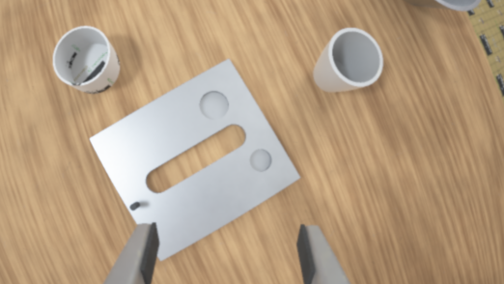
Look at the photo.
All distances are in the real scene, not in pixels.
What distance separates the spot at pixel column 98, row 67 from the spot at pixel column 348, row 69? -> 24.0 centimeters.
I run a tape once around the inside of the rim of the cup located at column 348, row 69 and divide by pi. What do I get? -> 4.5 centimeters.
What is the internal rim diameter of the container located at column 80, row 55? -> 5.0 centimeters.
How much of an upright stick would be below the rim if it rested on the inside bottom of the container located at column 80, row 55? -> 3.8 centimeters.
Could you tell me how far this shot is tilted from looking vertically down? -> 9 deg.
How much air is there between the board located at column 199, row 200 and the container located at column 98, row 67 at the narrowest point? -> 3.3 centimeters.
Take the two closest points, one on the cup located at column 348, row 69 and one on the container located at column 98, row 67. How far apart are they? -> 17.7 centimeters.
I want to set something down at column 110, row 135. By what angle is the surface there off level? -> 0 deg.
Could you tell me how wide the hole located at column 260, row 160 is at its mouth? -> 2.0 centimeters.
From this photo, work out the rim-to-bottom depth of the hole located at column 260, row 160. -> 0.7 centimeters.
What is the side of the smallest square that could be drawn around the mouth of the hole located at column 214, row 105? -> 2.6 centimeters.
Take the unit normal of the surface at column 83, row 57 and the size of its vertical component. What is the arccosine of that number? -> 1 deg.
